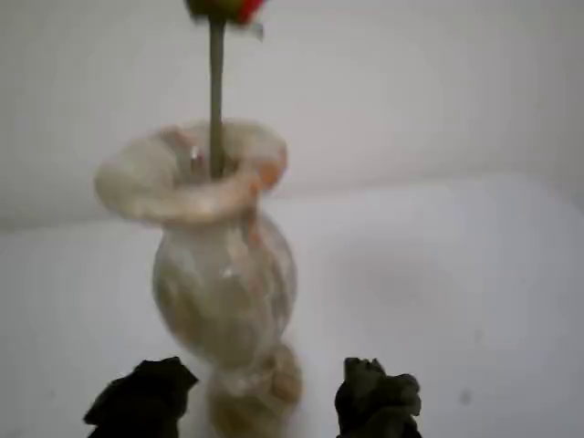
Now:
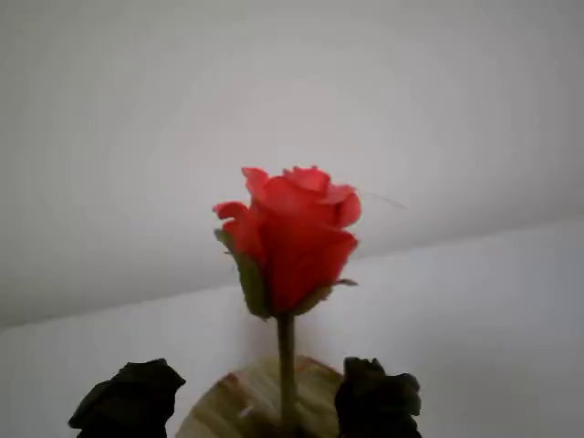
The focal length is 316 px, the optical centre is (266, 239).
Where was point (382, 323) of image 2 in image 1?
[302, 245]
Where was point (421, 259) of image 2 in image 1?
[341, 204]
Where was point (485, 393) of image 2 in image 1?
[374, 285]
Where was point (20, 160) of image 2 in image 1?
out of view
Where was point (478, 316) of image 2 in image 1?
[378, 238]
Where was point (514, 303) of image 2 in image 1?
[407, 230]
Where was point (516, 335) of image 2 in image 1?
[405, 249]
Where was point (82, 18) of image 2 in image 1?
out of view
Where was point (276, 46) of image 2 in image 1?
out of view
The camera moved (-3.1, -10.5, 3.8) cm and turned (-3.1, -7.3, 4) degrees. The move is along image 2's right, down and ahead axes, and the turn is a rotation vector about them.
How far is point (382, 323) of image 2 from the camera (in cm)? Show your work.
Match in image 1: (302, 245)
Lens distortion: small
With the camera's turn undone = (302, 245) rotated by (3.1, 7.3, -4) degrees = (343, 224)
Parallax in y = 224 − 323 = -99 px
Pixels from centre = 224 − 239 = -15 px
Depth = (focal length × move down − pixels from centre × move ahead) ÷ parallax = (316 × (-10.5) − (-15) × 3.8) ÷ (-99) = (-3318 − (-57)) ÷ (-99) = -3261 ÷ (-99) = 32.9 cm
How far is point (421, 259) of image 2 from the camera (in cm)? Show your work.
Match in image 1: (341, 204)
Lens distortion: small
With the camera's turn undone = (341, 204) rotated by (3.1, 7.3, -4) degrees = (382, 178)
Parallax in y = 178 − 259 = -81 px
Pixels from centre = 178 − 239 = -61 px
Depth = (focal length × move down − pixels from centre × move ahead) ÷ parallax = (316 × (-10.5) − (-61) × 3.8) ÷ (-81) = (-3318 − (-231.8)) ÷ (-81) = -3086.2 ÷ (-81) = 38.1 cm
